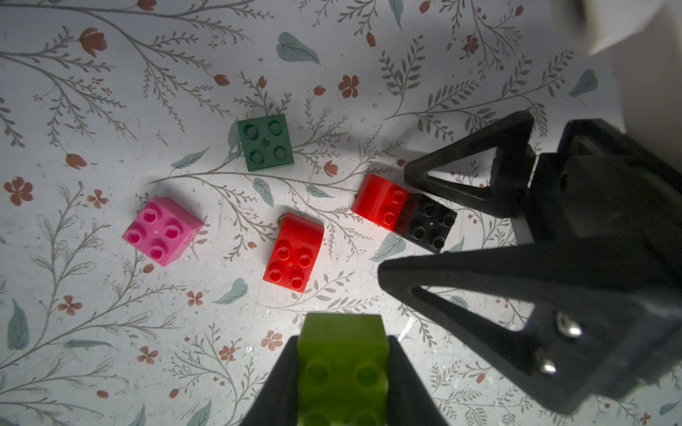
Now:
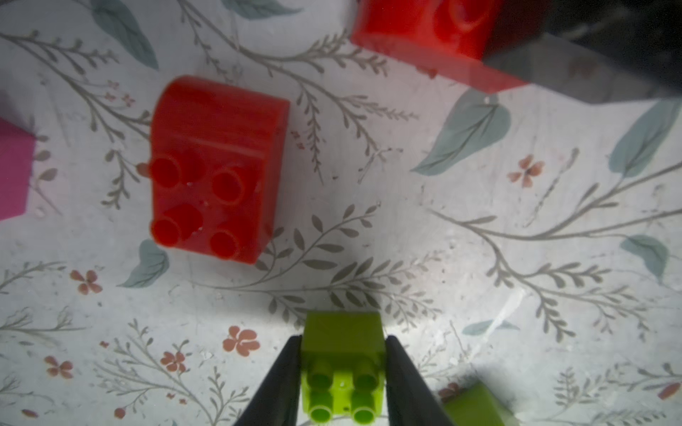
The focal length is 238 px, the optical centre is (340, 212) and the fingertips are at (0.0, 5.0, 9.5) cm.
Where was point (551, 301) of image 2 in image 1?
[425, 325]
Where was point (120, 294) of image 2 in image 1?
[211, 307]
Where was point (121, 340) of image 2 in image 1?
[199, 337]
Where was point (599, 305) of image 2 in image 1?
[445, 328]
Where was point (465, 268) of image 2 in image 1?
[388, 305]
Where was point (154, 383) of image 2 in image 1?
[208, 369]
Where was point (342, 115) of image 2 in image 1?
[343, 234]
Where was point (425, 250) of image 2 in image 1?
[371, 295]
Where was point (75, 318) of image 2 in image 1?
[176, 320]
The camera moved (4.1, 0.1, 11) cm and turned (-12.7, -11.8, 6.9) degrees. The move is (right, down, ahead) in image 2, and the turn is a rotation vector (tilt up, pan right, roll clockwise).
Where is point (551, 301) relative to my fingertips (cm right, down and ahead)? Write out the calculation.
Same point in image 1: (425, 325)
Lens distortion: small
Without the rotation = (425, 325) rotated by (12.7, 11.8, -6.9) degrees = (487, 260)
Parallax in x = 487 - 551 = -64 px
Pixels from centre = 487 - 340 = 147 px
Depth = (focal length * move right - pixels from centre * move ahead) / parallax = (238 * 4.1 - 147 * 11) / (-64) = (975.8 - 1617) / (-64) = -641.2 / (-64) = 10.0 cm
Right of the camera: about 8.9 cm
Down from the camera: about 3.6 cm
Offset = (right, down, depth) - fingertips = (8.9, 3.6, 10.0) - (0.0, 5.0, 9.5) = (8.9, -1.4, 0.5) cm
Would the fingertips close on that exact spot? no
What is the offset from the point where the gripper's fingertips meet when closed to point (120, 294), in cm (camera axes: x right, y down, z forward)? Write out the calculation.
Same point in image 1: (211, 307)
Lens distortion: small
Without the rotation = (211, 307) rotated by (12.7, 11.8, -6.9) degrees = (282, 255)
Parallax in x = 282 - 120 = 162 px
Pixels from centre = 282 - 340 = -58 px
Depth = (focal length * move right - pixels from centre * move ahead) / parallax = (238 * 4.1 - (-58) * 11) / 162 = (975.8 - (-638)) / 162 = 1613.8 / 162 = 10.0 cm
Right of the camera: about -9.3 cm
Down from the camera: about 3.2 cm
Offset = (right, down, depth) - fingertips = (-9.3, 3.2, 10.0) - (0.0, 5.0, 9.5) = (-9.3, -1.8, 0.5) cm
Would the fingertips close on that exact spot? no
